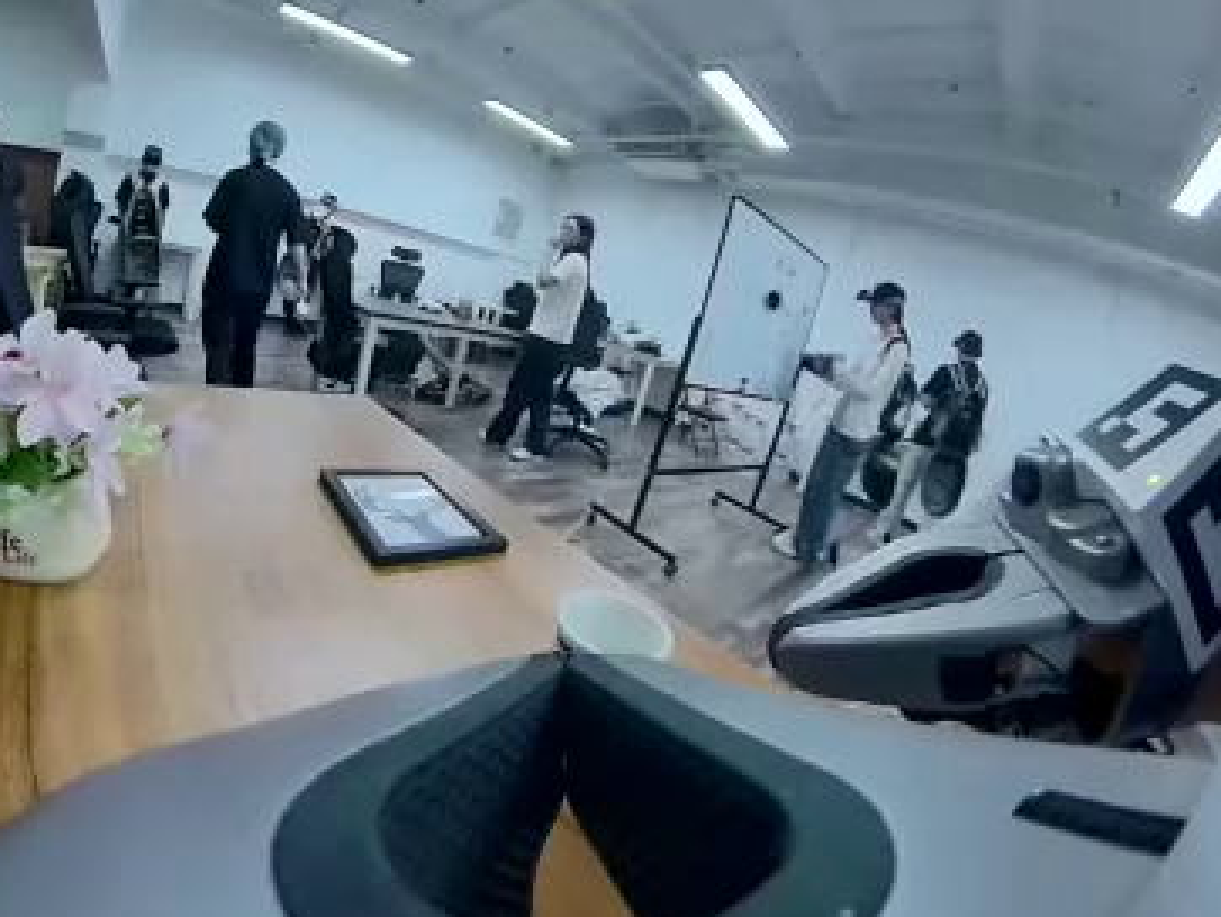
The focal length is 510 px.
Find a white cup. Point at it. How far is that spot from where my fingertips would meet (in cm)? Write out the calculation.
Where the fingertips would meet: pixel (589, 650), depth ≈ 11.0 cm
White cup: pixel (612, 625), depth ≈ 34.0 cm
Ahead = object depth - fingertip depth = 34.0 - 11.0 = 23.0 cm
Right of the fingertips ≈ 3.2 cm
Down from the fingertips ≈ 9.3 cm
Straight-line distance = sqrt(ahead^2 + right^2 + down^2) = sqrt(23.0^2 + 3.2^2 + 9.3^2) = 25.0 cm
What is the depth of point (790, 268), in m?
2.53
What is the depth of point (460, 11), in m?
3.94
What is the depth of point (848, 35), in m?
3.02
